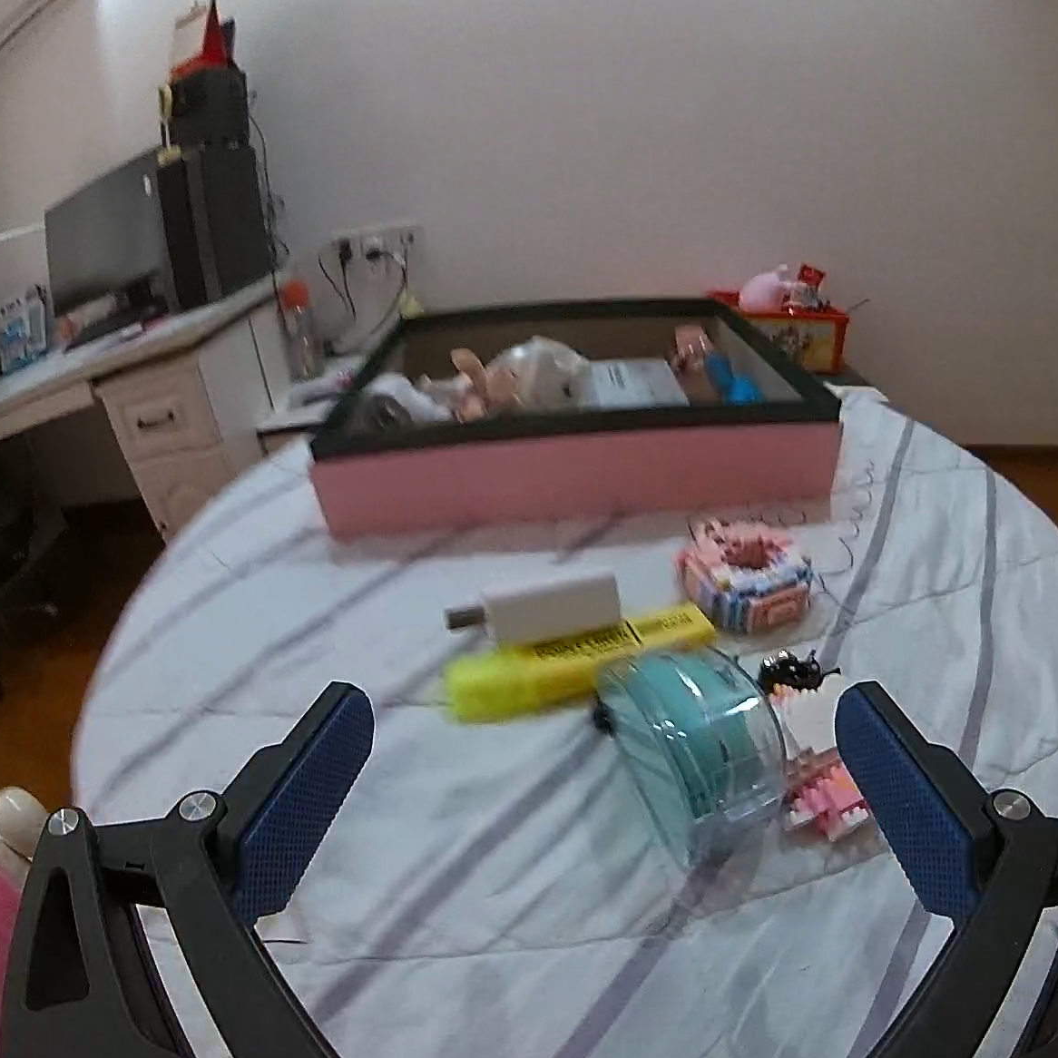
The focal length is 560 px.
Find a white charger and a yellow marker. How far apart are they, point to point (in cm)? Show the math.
White charger: pixel (543, 609), depth ≈ 19.7 cm
Yellow marker: pixel (562, 663), depth ≈ 19.3 cm
Difference in the image plane ≈ 2.0 cm
Depth difference = 19.7 - 19.3 = 0.4 cm
Distance = √(difference in the image plane² + depth difference²) = √(2.0² + 0.4²) = 2.0 cm
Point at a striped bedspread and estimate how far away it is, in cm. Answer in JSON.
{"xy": [521, 908], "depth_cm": 12.8}
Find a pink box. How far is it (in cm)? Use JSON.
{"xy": [575, 473], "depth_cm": 27.2}
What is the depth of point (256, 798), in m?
0.066
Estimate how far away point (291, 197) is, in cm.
109.6
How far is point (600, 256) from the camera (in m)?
1.295
